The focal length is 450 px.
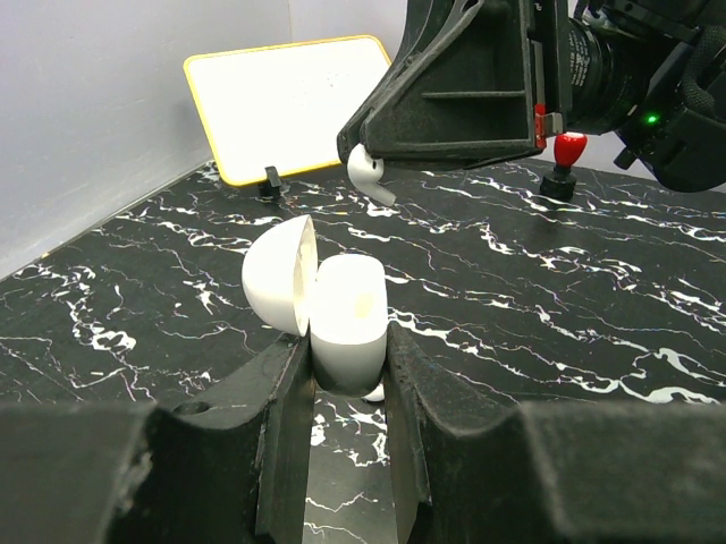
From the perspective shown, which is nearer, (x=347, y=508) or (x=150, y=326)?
(x=347, y=508)

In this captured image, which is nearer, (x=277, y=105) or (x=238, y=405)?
(x=238, y=405)

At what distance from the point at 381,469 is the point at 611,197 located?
0.46m

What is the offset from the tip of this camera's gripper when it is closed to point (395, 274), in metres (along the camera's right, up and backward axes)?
(0.042, 0.019, -0.297)

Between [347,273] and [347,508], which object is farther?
[347,508]

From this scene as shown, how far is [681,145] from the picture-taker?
252 mm

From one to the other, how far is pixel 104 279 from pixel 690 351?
541 millimetres

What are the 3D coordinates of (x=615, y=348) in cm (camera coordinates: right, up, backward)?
(21.4, -6.1, -36.2)

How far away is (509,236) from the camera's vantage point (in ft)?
1.62

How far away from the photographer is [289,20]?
78.4 cm

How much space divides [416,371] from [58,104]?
1.876 feet

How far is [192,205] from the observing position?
0.57 metres

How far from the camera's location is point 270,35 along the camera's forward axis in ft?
2.48

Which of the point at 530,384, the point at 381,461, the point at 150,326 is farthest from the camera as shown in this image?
the point at 150,326

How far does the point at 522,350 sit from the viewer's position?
36.4 centimetres

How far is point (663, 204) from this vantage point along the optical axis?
539 millimetres

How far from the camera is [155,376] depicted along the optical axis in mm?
353

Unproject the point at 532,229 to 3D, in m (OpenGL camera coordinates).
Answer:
(0.201, 0.051, -0.502)

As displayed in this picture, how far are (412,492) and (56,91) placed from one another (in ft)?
1.95

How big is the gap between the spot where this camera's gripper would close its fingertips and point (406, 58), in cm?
13.3

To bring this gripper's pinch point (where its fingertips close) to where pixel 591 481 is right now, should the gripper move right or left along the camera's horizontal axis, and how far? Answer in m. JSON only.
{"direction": "right", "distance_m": 0.018}

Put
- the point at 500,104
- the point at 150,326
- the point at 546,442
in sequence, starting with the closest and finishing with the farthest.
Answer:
the point at 546,442, the point at 500,104, the point at 150,326

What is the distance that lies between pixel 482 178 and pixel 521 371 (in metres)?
0.33

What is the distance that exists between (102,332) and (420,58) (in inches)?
14.08

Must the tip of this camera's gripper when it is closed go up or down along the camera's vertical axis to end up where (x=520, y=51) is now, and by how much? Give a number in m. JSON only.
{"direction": "up", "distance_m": 0.116}

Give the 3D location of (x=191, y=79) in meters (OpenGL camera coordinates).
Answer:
(-0.216, 0.258, -0.583)

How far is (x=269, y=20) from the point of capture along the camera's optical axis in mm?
742
